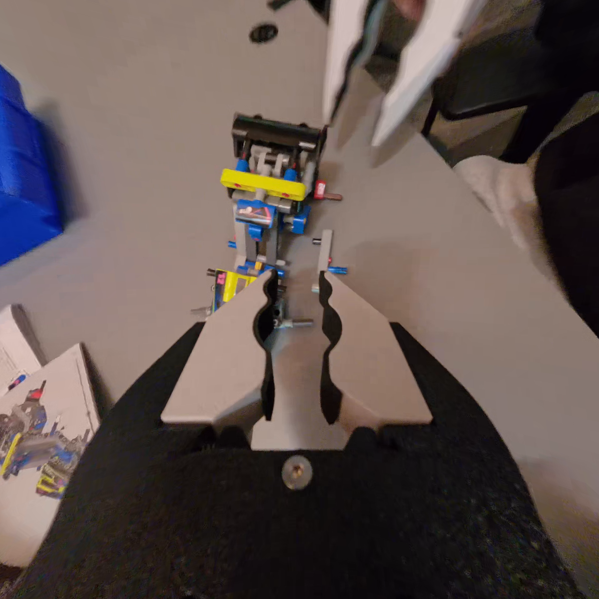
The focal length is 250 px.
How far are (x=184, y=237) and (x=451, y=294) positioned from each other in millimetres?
238

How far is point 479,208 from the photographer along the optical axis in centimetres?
20.8

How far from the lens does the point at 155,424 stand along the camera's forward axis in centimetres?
6.2

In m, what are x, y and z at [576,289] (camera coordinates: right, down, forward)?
(0.210, -0.008, 0.190)

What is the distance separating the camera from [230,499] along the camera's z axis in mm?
46

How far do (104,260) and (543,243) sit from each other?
40.1 cm

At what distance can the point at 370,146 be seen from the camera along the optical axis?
0.776 feet

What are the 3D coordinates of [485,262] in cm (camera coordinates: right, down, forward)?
(14.6, -2.9, 19.7)

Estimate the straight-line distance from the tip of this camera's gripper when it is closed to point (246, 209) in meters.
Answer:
0.053

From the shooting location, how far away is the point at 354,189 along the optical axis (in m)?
0.228

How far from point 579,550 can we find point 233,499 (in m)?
0.236

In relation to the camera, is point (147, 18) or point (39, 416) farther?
point (147, 18)

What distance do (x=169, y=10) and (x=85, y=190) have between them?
27.1 centimetres

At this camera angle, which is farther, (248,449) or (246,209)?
(246,209)

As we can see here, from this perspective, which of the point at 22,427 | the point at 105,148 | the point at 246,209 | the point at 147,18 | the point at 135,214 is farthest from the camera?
the point at 147,18

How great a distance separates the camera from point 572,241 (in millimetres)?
194

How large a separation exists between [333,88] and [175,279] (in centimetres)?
19.4

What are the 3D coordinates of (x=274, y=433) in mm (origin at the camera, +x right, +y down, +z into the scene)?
(-19, 100, 188)

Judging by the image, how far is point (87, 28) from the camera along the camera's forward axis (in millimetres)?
342

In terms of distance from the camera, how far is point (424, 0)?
188 millimetres

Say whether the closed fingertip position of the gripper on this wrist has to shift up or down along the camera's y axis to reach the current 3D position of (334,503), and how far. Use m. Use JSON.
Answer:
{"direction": "down", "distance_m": 0.052}

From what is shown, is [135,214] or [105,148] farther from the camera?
[105,148]

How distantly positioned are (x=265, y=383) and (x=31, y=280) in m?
0.315

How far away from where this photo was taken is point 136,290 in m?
0.231

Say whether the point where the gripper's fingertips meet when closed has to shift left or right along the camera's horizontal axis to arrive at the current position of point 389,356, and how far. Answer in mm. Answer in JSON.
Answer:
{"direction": "right", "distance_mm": 29}

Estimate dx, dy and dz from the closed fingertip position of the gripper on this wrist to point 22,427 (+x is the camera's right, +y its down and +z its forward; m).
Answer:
(-0.219, 0.116, 0.047)

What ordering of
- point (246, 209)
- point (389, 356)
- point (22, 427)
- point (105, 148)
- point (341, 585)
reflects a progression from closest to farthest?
point (341, 585) → point (389, 356) → point (246, 209) → point (22, 427) → point (105, 148)
